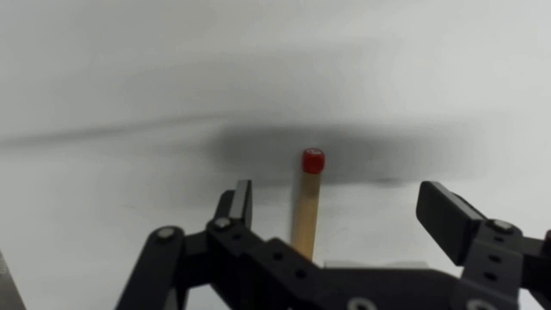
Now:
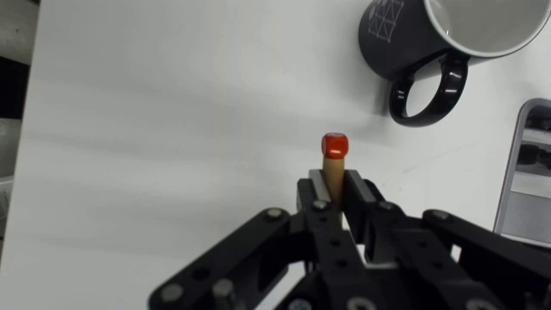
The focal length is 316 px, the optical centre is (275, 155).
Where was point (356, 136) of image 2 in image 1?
out of view
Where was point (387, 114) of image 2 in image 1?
out of view
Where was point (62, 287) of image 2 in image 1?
[55, 205]
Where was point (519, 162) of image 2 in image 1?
out of view
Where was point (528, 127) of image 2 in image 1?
out of view
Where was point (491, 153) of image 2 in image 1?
out of view
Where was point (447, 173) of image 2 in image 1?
out of view
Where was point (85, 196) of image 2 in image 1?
[18, 75]
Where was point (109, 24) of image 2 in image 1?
out of view
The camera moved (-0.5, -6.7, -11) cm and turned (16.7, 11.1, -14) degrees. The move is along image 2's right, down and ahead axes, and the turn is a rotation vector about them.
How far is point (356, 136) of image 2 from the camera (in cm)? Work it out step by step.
Match in image 1: out of view, so can't triangulate
Depth ~ 28.5 cm
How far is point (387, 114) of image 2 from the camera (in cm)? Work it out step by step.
Match in image 1: out of view, so can't triangulate
Depth ~ 28.7 cm
